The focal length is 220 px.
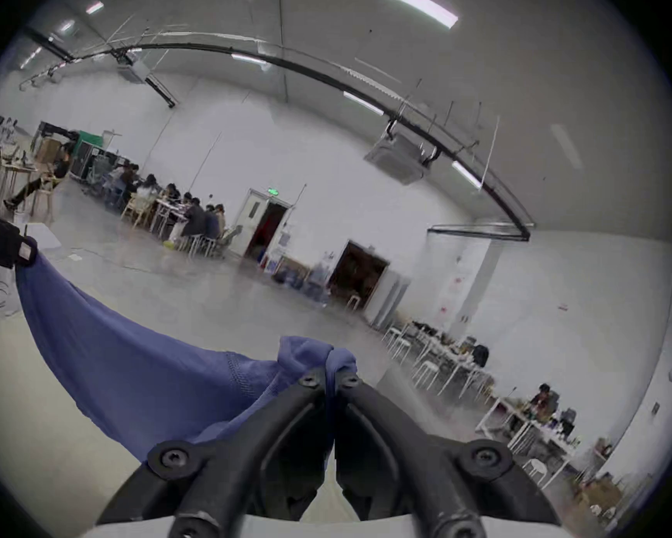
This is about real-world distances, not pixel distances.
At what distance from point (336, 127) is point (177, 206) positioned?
209.12 inches

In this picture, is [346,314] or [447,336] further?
[346,314]

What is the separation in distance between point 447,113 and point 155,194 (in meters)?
6.77

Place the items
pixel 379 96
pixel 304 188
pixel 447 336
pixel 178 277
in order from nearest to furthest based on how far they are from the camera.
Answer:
pixel 178 277 → pixel 379 96 → pixel 447 336 → pixel 304 188

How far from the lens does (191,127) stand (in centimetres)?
541.7

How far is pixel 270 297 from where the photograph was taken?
14.904ft

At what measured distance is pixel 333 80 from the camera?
8.301 ft

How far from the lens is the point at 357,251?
723.3cm

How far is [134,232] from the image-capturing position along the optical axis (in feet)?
10.67

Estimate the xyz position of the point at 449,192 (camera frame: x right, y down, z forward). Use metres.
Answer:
(4.031, -2.716, 6.845)

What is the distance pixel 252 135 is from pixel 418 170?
545.6 centimetres

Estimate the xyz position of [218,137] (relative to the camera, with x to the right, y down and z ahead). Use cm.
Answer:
(-379.3, -432.9, 568.7)

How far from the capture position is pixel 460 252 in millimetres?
7511

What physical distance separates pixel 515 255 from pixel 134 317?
29.346ft

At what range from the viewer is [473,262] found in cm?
671.8

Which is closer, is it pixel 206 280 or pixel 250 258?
pixel 206 280

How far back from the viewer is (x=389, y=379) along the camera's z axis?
1074 mm

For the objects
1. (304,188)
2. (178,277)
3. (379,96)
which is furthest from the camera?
(304,188)

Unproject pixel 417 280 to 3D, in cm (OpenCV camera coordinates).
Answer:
(284.1, 40.4, 736.1)

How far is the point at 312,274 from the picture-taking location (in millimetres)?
6456

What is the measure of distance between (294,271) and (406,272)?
3739 millimetres

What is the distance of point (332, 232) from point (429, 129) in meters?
4.03

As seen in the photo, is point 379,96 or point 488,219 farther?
point 488,219
